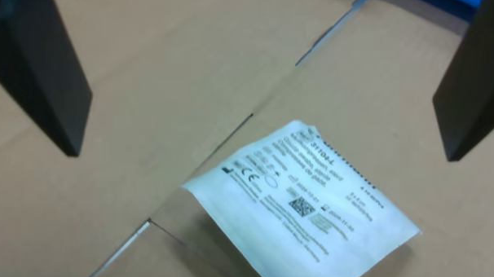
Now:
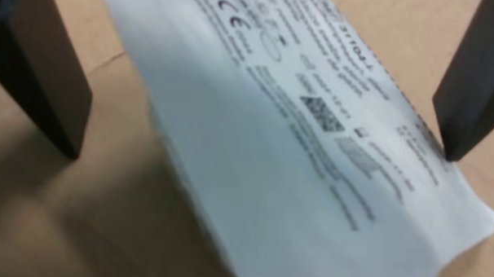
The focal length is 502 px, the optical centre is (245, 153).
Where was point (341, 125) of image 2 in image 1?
[313, 208]
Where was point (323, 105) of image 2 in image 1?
[302, 200]
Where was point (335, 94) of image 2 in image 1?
[309, 191]
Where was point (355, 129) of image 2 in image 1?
[321, 207]
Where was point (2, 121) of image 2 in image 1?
[142, 209]
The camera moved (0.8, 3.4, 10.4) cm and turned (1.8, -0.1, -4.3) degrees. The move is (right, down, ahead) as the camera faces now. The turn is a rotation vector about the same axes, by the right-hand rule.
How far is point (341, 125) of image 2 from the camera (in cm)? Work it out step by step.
Match in image 1: (313, 208)
Lens distortion: small
Without the rotation = (313, 208) rotated by (-1.8, 0.1, 4.3) degrees = (309, 229)
Disparity in y = 229 − 125 = 104 px
Pixels from centre = 229 − 153 = 76 px
Depth = (focal length × move down − pixels from centre × move ahead) / disparity = (502 × 3.4 − 76 × 10.4) / 104 = (1706.8 − 790.4) / 104 = 916.4 / 104 = 8.8 cm
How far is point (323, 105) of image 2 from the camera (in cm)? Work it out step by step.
Match in image 1: (302, 200)
Lens distortion: small
Without the rotation = (302, 200) rotated by (-1.8, 0.1, 4.3) degrees = (299, 220)
Disparity in y = 220 − 105 = 115 px
Pixels from centre = 220 − 153 = 67 px
Depth = (focal length × move down − pixels from centre × move ahead) / disparity = (502 × 3.4 − 67 × 10.4) / 115 = (1706.8 − 696.8) / 115 = 1010 / 115 = 8.8 cm
